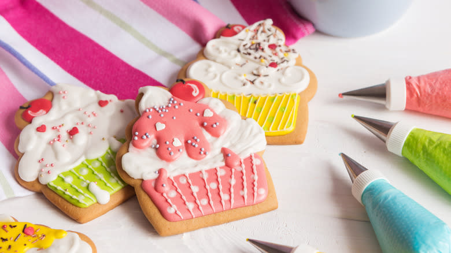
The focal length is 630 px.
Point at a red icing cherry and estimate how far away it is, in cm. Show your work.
Pixel: (188, 90)
Edges: (170, 88), (204, 92)
Apparent span = sqrt((204 - 170)^2 + (92 - 88)^2) = 34 px
Actual span ≈ 2.1 cm
Distance = focal length * actual span / apparent span = 630 * 2.1 / 34 = 38.9 cm
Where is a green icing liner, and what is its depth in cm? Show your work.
Pixel: (85, 175)
Edges: (56, 193), (115, 169)
Apparent span = sqrt((115 - 56)^2 + (193 - 169)^2) = 64 px
Actual span ≈ 3.5 cm
Distance = focal length * actual span / apparent span = 630 * 3.5 / 64 = 34.5 cm
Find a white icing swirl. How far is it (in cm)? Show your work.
Pixel: (183, 164)
Edges: (122, 163), (261, 127)
Apparent span = sqrt((261 - 122)^2 + (163 - 127)^2) = 144 px
Actual span ≈ 8.0 cm
Distance = focal length * actual span / apparent span = 630 * 8.0 / 144 = 35.0 cm
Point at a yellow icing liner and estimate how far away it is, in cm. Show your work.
Pixel: (266, 110)
Edges: (211, 94), (296, 117)
Apparent span = sqrt((296 - 211)^2 + (117 - 94)^2) = 88 px
Actual span ≈ 5.4 cm
Distance = focal length * actual span / apparent span = 630 * 5.4 / 88 = 38.7 cm
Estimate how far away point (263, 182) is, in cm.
34.8
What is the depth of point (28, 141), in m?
0.365
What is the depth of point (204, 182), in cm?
34.6
